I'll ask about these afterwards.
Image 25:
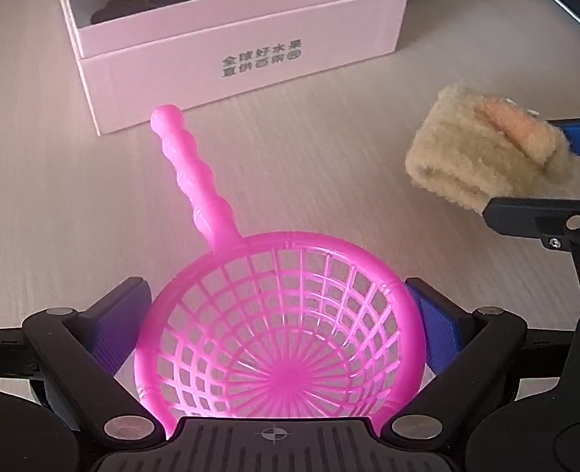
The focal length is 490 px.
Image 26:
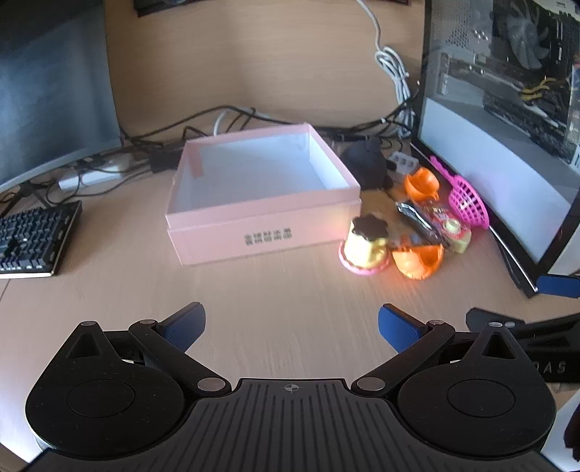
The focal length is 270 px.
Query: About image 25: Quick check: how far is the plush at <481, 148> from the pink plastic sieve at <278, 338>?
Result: about 12.3 centimetres
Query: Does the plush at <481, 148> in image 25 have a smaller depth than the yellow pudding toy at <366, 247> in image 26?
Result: yes
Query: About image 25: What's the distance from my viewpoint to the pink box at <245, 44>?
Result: about 24.7 centimetres
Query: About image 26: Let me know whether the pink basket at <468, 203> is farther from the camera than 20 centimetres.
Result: yes
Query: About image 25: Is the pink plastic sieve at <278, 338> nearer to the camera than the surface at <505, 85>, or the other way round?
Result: the pink plastic sieve at <278, 338>
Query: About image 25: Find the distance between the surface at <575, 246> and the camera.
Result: about 15.5 centimetres
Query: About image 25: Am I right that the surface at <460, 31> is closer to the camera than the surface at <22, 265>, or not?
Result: no
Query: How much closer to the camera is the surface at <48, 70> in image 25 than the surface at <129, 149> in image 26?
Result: 18.7 centimetres
